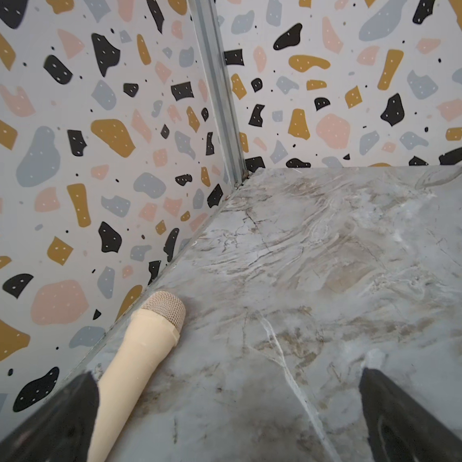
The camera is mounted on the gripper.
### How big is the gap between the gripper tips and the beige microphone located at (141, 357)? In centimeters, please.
15.7cm

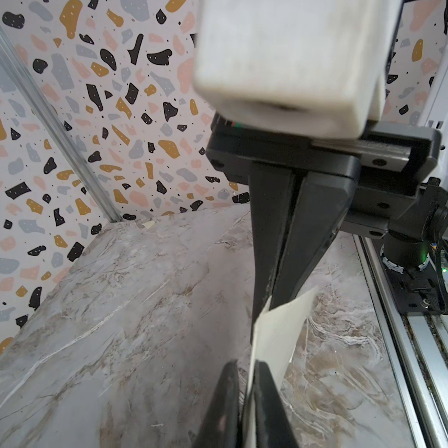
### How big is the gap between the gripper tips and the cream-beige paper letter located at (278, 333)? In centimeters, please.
2.5cm

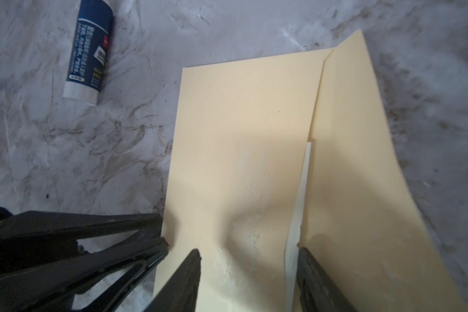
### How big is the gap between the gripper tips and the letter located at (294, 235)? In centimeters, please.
2.8cm

